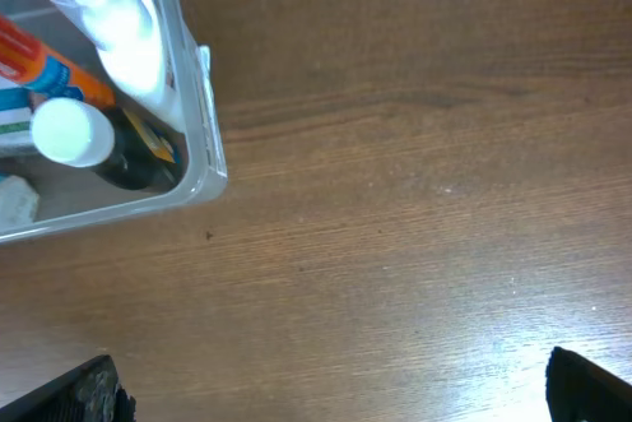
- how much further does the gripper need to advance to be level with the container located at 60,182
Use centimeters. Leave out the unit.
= 21.7
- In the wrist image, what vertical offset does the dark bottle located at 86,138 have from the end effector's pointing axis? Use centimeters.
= 3.1 up
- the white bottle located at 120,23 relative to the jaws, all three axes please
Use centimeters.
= 8.7 to the left, 7.8 up, 13.0 forward
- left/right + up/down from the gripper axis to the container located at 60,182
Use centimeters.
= 19.0 to the left, 2.4 down
